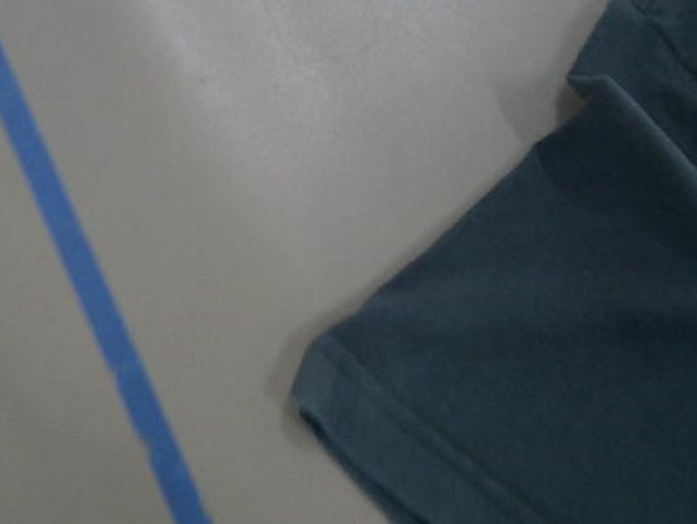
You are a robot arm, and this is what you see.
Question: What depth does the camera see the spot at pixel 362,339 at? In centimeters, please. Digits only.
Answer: 26.1

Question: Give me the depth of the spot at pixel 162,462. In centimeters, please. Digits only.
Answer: 24.8

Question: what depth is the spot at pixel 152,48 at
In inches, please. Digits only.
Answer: 10.9

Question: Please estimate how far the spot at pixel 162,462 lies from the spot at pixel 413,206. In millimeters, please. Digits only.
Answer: 121

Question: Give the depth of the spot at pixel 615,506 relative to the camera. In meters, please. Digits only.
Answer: 0.262

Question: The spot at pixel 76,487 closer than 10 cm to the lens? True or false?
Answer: False

